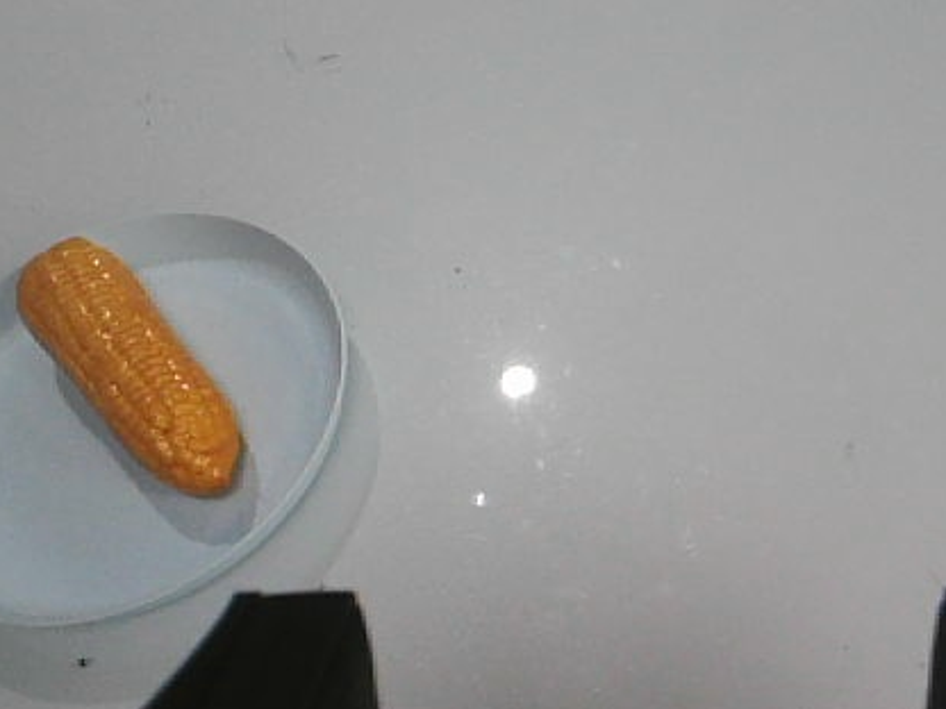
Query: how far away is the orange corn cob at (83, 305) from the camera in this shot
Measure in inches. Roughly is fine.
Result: 17 inches
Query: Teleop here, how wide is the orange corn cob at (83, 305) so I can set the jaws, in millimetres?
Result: 39 millimetres
